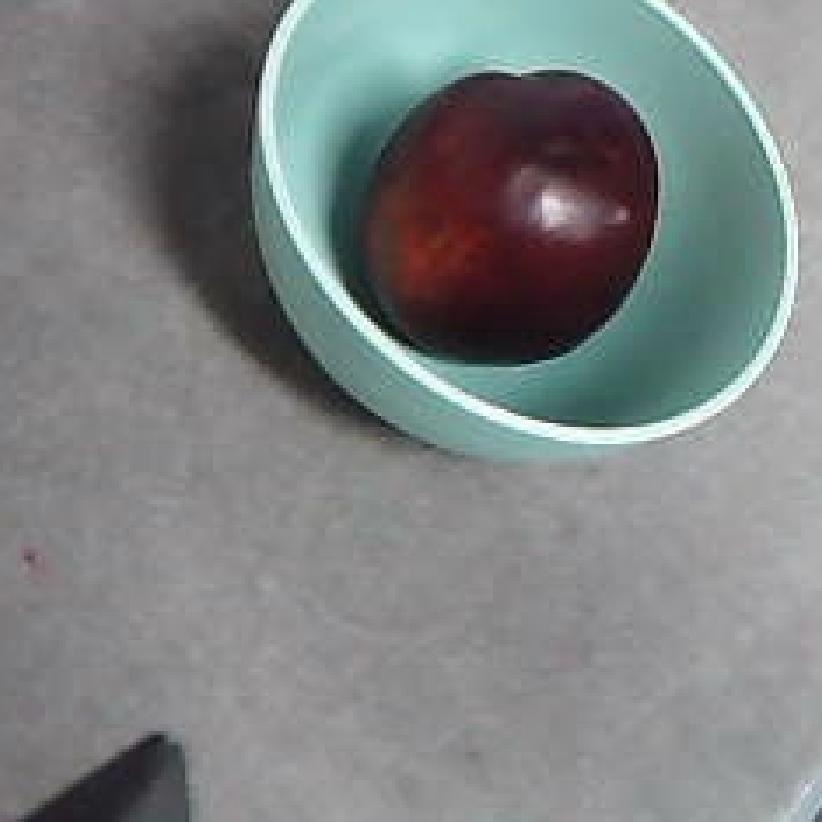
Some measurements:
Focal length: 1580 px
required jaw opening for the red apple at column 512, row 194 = 0.06 meters
